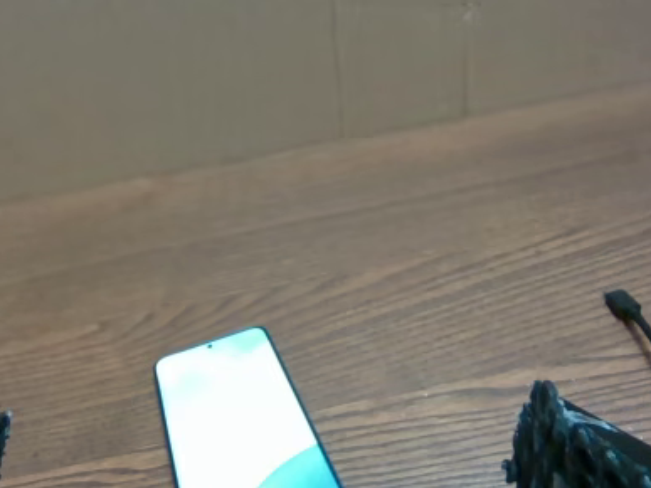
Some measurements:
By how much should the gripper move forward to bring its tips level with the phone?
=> 0.118 m
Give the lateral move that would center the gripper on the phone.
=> 0.006 m to the left
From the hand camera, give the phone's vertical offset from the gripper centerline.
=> 0.154 m down
